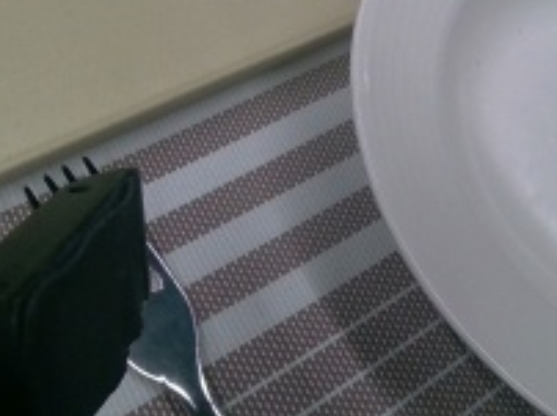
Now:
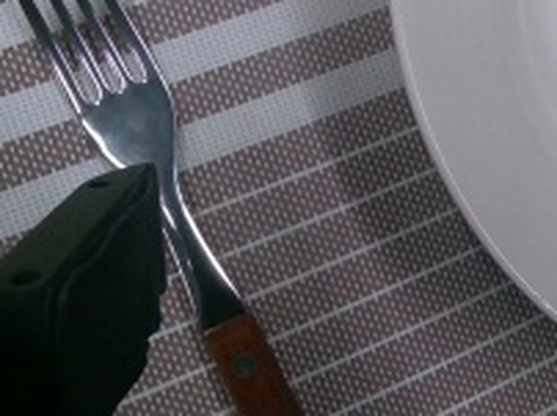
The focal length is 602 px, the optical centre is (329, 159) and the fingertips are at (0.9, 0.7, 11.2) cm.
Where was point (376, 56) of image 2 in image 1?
[362, 231]
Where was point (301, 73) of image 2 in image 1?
[300, 257]
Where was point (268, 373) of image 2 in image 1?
out of view
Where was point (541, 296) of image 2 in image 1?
out of view
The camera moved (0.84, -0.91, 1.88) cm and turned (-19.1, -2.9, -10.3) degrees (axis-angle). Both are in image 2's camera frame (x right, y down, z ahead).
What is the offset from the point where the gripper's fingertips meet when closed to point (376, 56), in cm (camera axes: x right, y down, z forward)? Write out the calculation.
Match in image 1: (362, 231)
Lens distortion: small
With the camera's turn undone = (362, 231) rotated by (19.1, 2.9, 10.3) degrees = (398, 37)
Shift in x = 398 - 376 = 22 px
Pixels from centre = 398 - 329 = 69 px
Depth = (focal length * move right - pixels from centre * move ahead) / shift = (602 * 0.84 - 69 * 1.88) / 22 = (505.68 - 129.72) / 22 = 375.96 / 22 = 17.1 cm
Right of the camera = (x - centre x) * depth / focal length = (376 - 329) * 17.1 / 602 = 1.3 cm
Down from the camera = (y - centre y) * depth / focal length = (56 - 159) * 17.1 / 602 = -2.9 cm
Offset = (right, down, depth) - fingertips = (1.3, -2.9, 17.1) - (0.9, 0.7, 11.2) = (0.4, -3.6, 5.9) cm
Between the fingers? no
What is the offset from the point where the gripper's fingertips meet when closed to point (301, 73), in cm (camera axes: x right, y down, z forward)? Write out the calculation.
Match in image 1: (300, 257)
Lens distortion: small
With the camera's turn undone = (300, 257) rotated by (19.1, 2.9, 10.3) degrees = (332, 51)
Shift in x = 332 - 301 = 31 px
Pixels from centre = 332 - 329 = 3 px
Depth = (focal length * move right - pixels from centre * move ahead) / shift = (602 * 0.84 - 3 * 1.88) / 31 = (505.68 - 5.64) / 31 = 500.04 / 31 = 16.1 cm
Right of the camera = (x - centre x) * depth / focal length = (301 - 329) * 16.1 / 602 = -0.7 cm
Down from the camera = (y - centre y) * depth / focal length = (73 - 159) * 16.1 / 602 = -2.3 cm
Offset = (right, down, depth) - fingertips = (-0.7, -2.3, 16.1) - (0.9, 0.7, 11.2) = (-1.6, -3.0, 4.9) cm
Between the fingers? no
